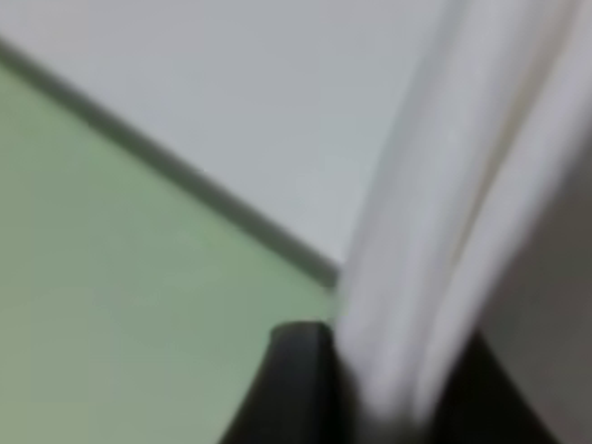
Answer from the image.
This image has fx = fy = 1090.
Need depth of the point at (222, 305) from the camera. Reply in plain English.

That's 42.6cm.

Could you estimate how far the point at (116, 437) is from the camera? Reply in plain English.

The point at (116, 437) sits about 44.5cm away.

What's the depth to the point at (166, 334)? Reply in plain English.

Close to 43.6cm.

